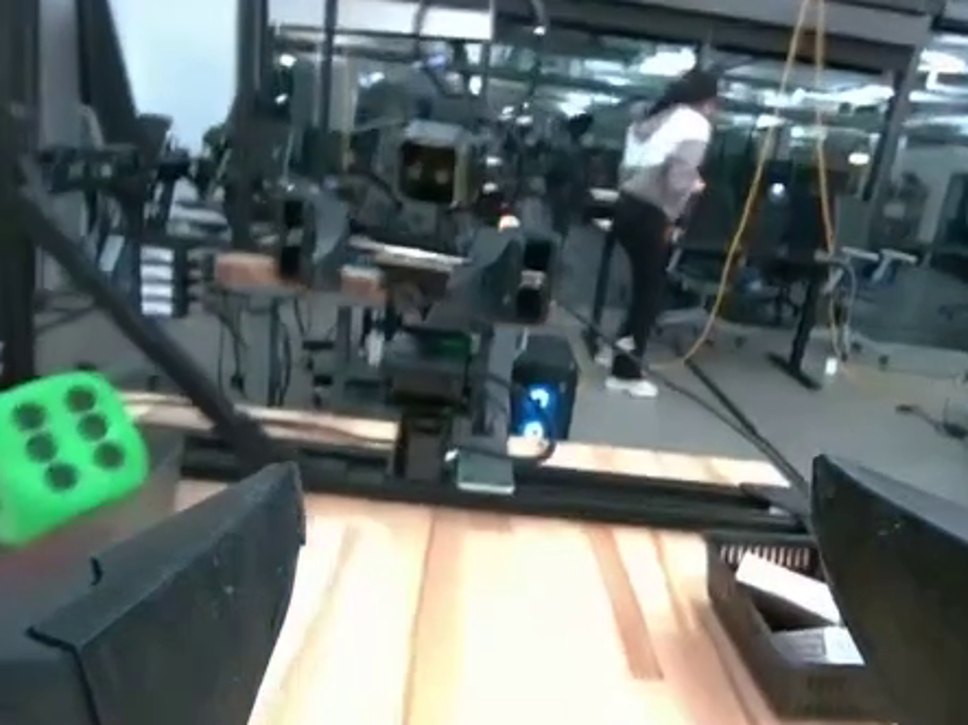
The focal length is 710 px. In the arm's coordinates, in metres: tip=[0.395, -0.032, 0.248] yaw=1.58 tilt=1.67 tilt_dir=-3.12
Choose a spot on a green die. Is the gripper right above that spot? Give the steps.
Green die: pixel (51, 455)
Spot straight below the gripper: below the picture
Error right in the picture ~ -0.253 m
Error up in the picture ~ 0.267 m
Picture right, in the arm's axes = (cos(yaw), sin(yaw)) = (cos(1.58), sin(1.58)) = (-0.009, 1.000)
Picture up, in the arm's axes = (-sin(yaw), cos(yaw)) = (-1.000, -0.009)
Move = error right * picture right + error up * picture up = -0.253 * (-0.009, 1.000) + 0.267 * (-1.000, -0.009) = (-0.265, -0.255) m
Target = tip + move = (0.395, -0.032) + (-0.265, -0.255) = (0.130, -0.287) m
Distance to move = sqrt((-0.265)**2 + (-0.255)**2) = 0.368 m
Lined up (within 0.02 m)? 0.368 >= 0.02, so no
